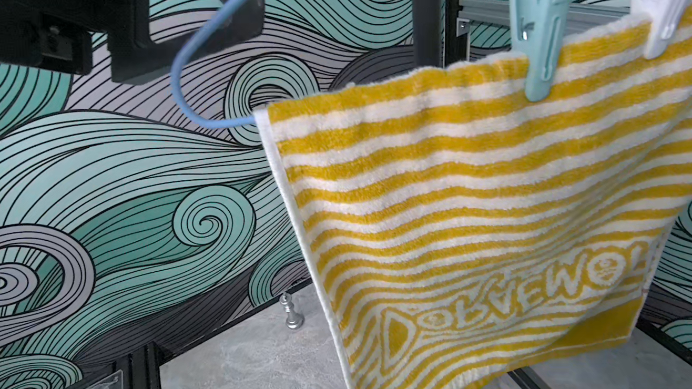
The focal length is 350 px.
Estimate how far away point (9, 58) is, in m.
0.122
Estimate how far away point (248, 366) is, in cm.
61.8
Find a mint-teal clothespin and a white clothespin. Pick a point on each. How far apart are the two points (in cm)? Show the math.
Mint-teal clothespin: pixel (535, 16), depth ≈ 16.2 cm
White clothespin: pixel (658, 0), depth ≈ 17.6 cm
Difference in the image plane ≈ 7.1 cm
Depth difference = 17.6 − 16.2 = 1.4 cm
Distance = √(difference in the image plane² + depth difference²) = √(7.1² + 1.4²) = 7.2 cm
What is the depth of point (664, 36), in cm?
18.1
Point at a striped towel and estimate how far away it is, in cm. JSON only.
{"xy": [482, 213], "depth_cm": 20.6}
